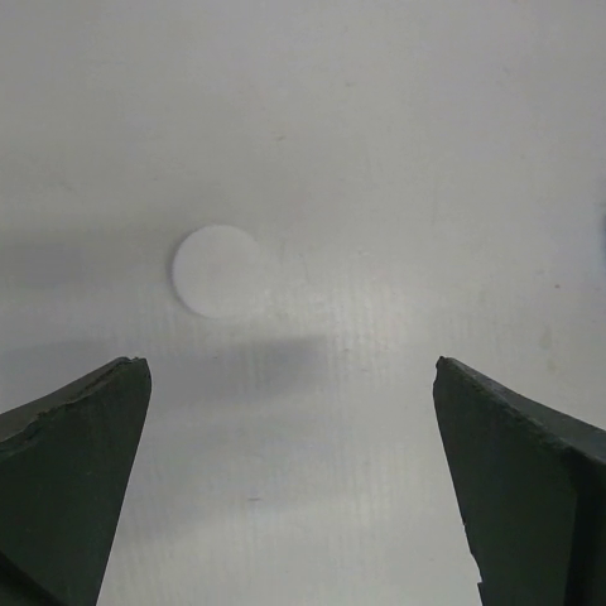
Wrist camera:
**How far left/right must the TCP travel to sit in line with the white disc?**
0.032 metres left.

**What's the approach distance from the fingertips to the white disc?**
0.064 metres.

